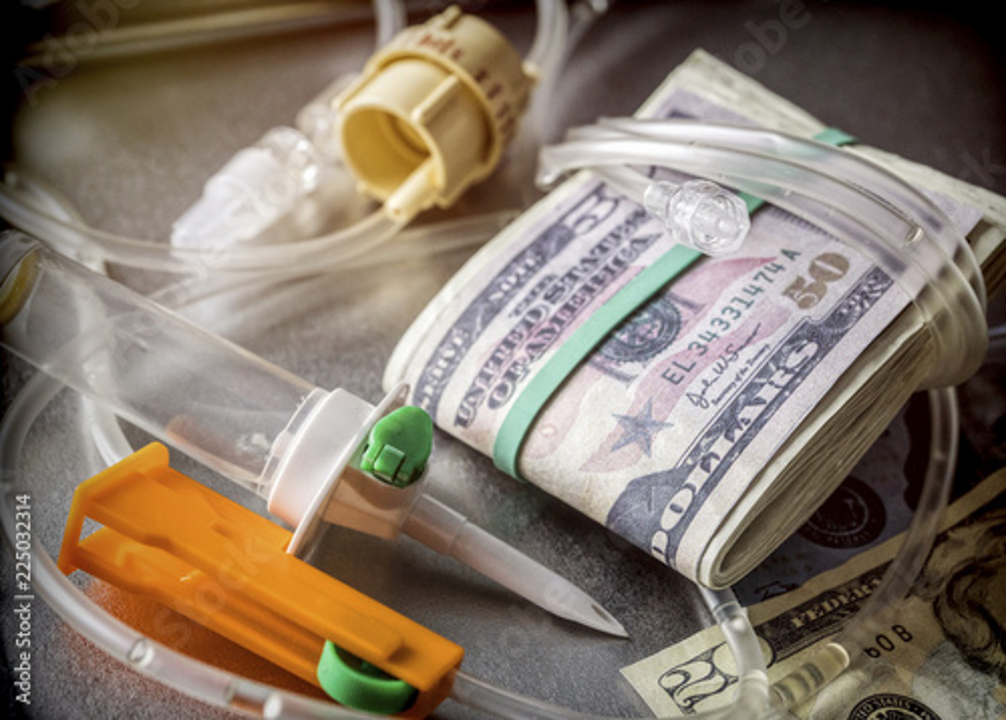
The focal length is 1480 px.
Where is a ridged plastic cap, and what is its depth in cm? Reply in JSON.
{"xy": [433, 113], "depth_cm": 28.1}
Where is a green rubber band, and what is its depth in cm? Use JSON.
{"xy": [598, 334], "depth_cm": 25.7}
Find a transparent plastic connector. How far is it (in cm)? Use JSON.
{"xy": [252, 192], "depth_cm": 30.0}
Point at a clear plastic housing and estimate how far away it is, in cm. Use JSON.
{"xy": [699, 216], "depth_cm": 25.2}
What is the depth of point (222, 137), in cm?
32.1
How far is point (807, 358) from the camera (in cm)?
24.6
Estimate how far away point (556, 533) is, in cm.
25.7
